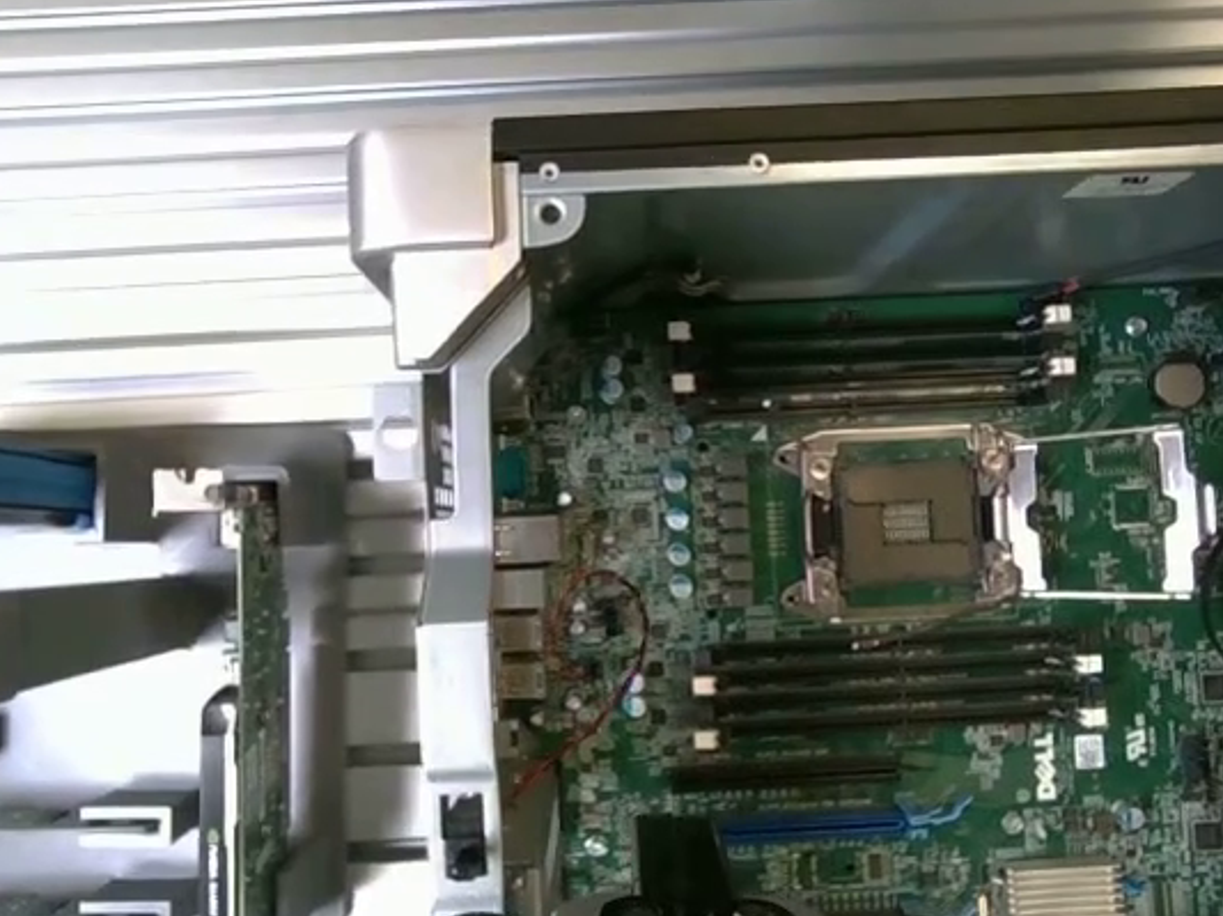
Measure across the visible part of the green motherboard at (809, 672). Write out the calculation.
Actual size ~ 27.9 cm
Edge pixels: (523, 681), (1218, 660)
Apparent size = sqrt((1218 - 523)**2 + (681 - 660)**2) = 695 px
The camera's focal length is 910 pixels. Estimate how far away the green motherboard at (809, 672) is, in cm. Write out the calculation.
Distance = focal length * actual size / apparent size = 910 * 27.9 / 695 = 36.5 cm
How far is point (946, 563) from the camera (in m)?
0.36
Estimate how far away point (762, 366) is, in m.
0.36
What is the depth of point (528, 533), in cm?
33.2
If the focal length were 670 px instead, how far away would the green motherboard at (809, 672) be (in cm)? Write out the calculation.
Distance = focal length * actual size / apparent size = 670 * 27.9 / 695 = 26.9 cm
